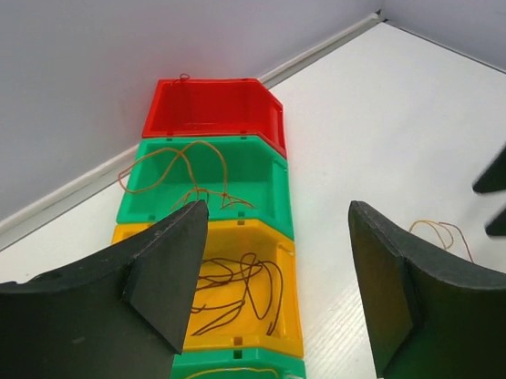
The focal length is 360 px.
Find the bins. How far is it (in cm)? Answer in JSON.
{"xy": [211, 84], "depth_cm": 50.8}
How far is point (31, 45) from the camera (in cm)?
36.0
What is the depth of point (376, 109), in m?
0.604
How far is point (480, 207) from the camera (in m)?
0.475
